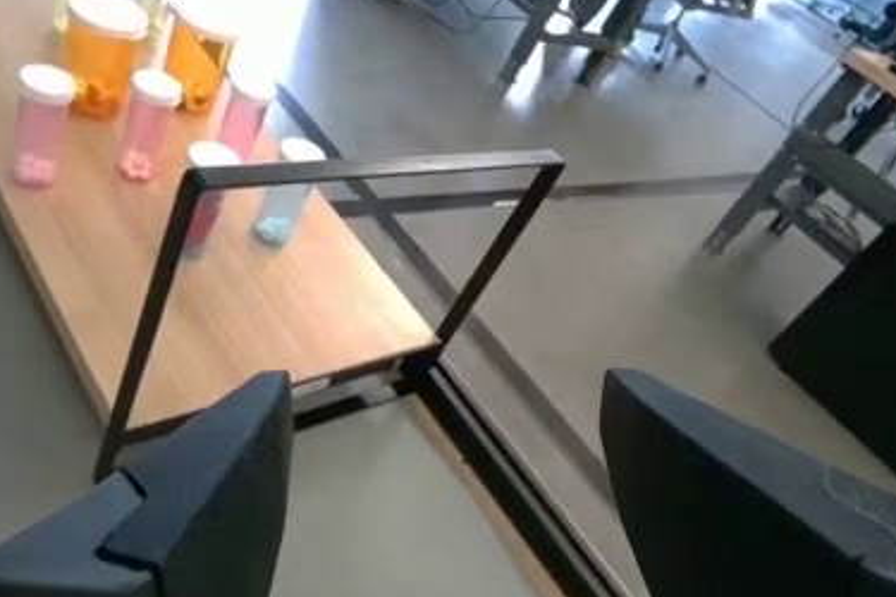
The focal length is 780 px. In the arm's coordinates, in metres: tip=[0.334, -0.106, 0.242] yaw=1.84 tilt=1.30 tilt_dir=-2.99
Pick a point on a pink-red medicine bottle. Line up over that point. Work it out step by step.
Pink-red medicine bottle: pixel (48, 89)
Where the gripper would land: below the image
Gap right in the image ≈ -0.137 m
Gap up in the image ≈ 0.283 m
Image right, in the arm's axes = (cos(yaw), sin(yaw)) = (cos(1.84), sin(1.84)) = (-0.266, 0.964)
Image up, in the arm's axes = (-sin(yaw), cos(yaw)) = (-0.964, -0.266)
Move = gap right × image right + gap up × image up = -0.137 × (-0.266, 0.964) + 0.283 × (-0.964, -0.266) = (-0.236, -0.207) m
Goal = tip + move = (0.334, -0.106) + (-0.236, -0.207) = (0.098, -0.313) m
Distance to move = √((-0.236)² + (-0.207)²) = 0.314 m
Lined up already (within 0.02 m)? 0.314 ≥ 0.02, so no
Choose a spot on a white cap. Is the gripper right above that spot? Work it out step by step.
White cap: pixel (113, 13)
Where the gripper would land: below the image
Gap right in the image ≈ -0.134 m
Gap up in the image ≈ 0.377 m
Image right, in the arm's axes = (cos(yaw), sin(yaw)) = (cos(1.84), sin(1.84)) = (-0.266, 0.964)
Image up, in the arm's axes = (-sin(yaw), cos(yaw)) = (-0.964, -0.266)
Move = gap right × image right + gap up × image up = -0.134 × (-0.266, 0.964) + 0.377 × (-0.964, -0.266) = (-0.328, -0.229) m
Goal = tip + move = (0.334, -0.106) + (-0.328, -0.229) = (0.006, -0.335) m
Distance to move = √((-0.328)² + (-0.229)²) = 0.400 m
Lined up (within 0.02 m)? 0.400 ≥ 0.02, so no
